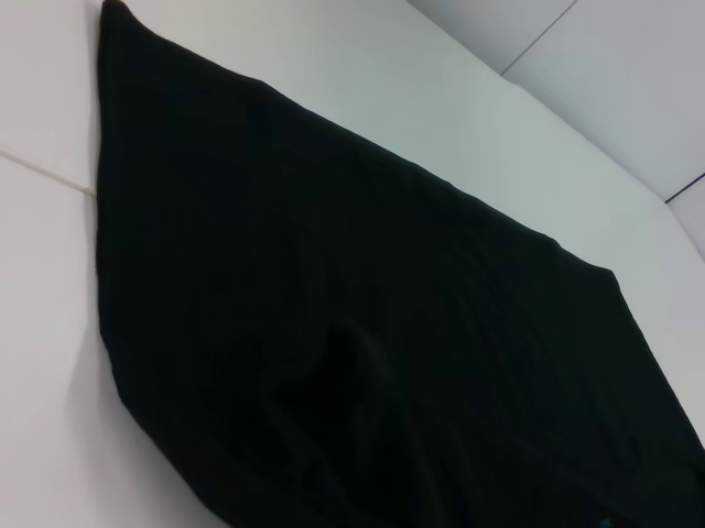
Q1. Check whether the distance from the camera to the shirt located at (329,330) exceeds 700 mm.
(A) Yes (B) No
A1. (B) No

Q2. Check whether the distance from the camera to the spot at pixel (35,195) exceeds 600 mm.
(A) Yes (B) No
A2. (B) No

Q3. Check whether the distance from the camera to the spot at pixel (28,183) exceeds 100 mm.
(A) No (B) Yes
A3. (B) Yes

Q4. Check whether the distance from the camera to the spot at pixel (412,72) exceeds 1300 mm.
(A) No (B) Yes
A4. (A) No

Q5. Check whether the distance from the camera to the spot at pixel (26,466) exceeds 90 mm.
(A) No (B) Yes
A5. (B) Yes

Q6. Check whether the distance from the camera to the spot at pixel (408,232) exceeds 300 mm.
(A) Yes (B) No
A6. (A) Yes

